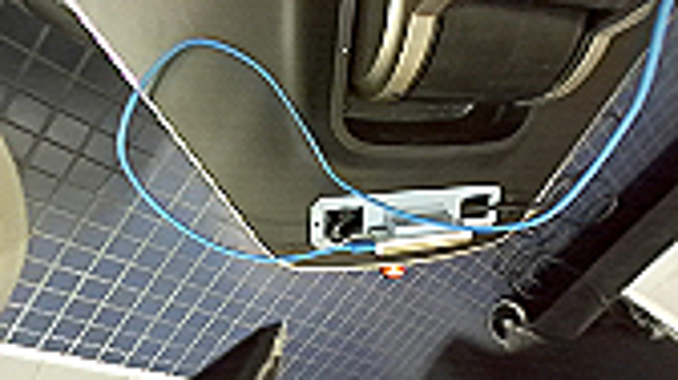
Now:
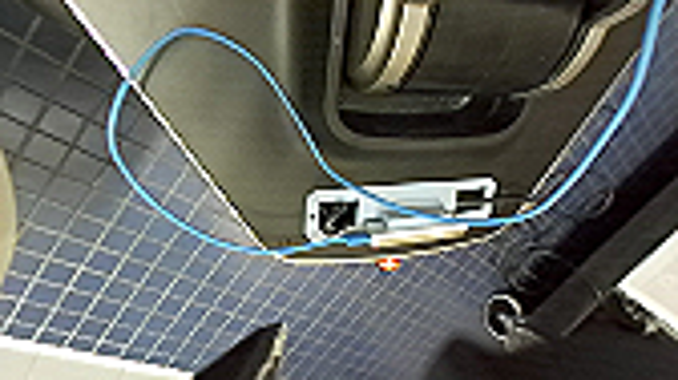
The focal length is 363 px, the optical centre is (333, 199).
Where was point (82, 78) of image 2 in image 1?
[88, 87]
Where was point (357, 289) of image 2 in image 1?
[361, 296]
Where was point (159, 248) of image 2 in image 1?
[163, 256]
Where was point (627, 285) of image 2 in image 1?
[632, 292]
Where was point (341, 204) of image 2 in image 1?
[345, 212]
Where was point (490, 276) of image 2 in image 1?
[494, 283]
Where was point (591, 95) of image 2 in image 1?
[594, 102]
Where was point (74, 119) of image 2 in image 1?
[80, 127]
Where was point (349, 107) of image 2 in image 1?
[354, 115]
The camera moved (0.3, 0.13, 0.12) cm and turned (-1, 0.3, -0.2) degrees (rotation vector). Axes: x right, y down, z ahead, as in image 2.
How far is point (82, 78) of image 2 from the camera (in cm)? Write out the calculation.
In image 1: (88, 87)
Lens distortion: small
Without the rotation = (88, 87) rotated by (1, -0.3, 0.2) degrees = (84, 79)
Disparity in x = 84 - 82 = 2 px, too small to triangulate
Estimated depth ≈ 51.4 cm
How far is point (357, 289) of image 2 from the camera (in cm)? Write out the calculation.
In image 1: (361, 296)
Lens distortion: small
Without the rotation = (361, 296) rotated by (1, -0.3, 0.2) degrees = (359, 289)
Disparity in x = 359 - 357 = 2 px, too small to triangulate
Estimated depth ≈ 90.5 cm
